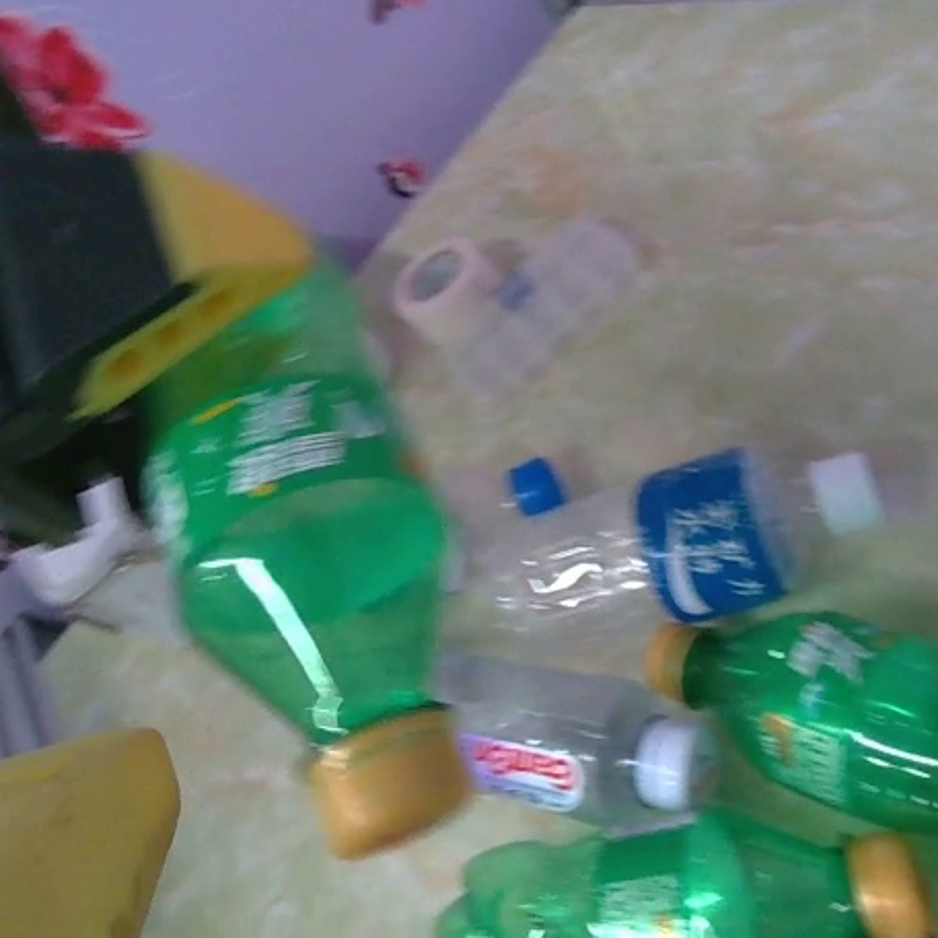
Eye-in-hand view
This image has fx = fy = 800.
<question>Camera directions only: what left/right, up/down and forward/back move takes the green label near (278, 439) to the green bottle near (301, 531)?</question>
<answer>7 millimetres to the right, 18 millimetres down and 8 millimetres back</answer>
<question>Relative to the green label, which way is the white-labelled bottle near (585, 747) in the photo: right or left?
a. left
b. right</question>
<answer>b. right</answer>
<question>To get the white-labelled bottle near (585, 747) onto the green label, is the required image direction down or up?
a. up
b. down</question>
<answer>a. up</answer>
